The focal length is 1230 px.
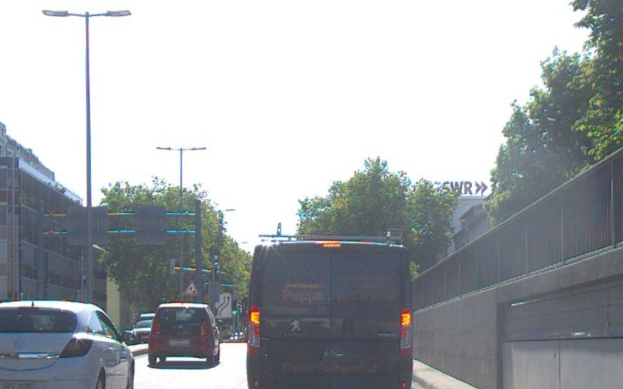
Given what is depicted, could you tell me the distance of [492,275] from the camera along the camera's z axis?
20519 mm

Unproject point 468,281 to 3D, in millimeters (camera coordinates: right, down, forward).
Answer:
(3006, 1592, 23440)

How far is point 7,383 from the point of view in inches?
530

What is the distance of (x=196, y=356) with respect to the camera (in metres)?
29.9

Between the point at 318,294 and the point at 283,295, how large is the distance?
407 millimetres

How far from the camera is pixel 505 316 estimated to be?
17562 mm

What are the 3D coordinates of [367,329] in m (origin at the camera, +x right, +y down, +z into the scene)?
(0.66, 1.50, 14.37)

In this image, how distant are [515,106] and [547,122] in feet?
8.40

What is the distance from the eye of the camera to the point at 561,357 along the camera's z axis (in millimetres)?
13637

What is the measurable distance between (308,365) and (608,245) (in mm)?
3785

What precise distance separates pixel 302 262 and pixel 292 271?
163 mm

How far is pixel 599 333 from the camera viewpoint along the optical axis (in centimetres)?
1200

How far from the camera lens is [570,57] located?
60041 mm

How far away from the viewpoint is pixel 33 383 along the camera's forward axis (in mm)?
13504

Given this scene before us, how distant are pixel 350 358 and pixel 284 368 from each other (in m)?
0.79

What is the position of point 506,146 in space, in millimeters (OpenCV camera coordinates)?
(9250, -2133, 58407)

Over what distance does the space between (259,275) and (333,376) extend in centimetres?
142

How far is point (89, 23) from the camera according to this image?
3300 centimetres
